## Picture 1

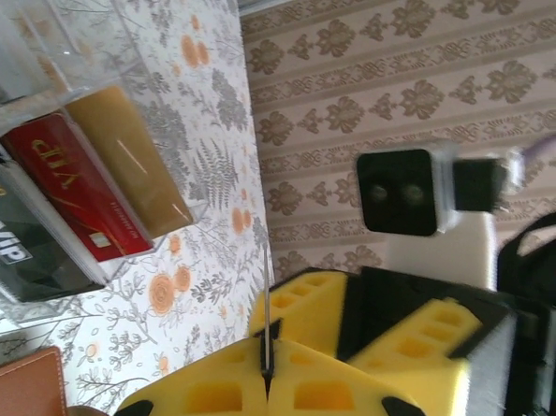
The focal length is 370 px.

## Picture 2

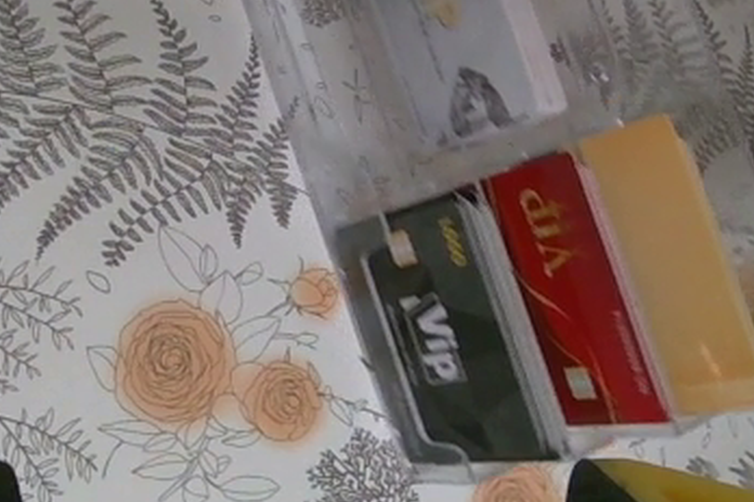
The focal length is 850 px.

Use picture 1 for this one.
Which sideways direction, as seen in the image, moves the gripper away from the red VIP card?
right

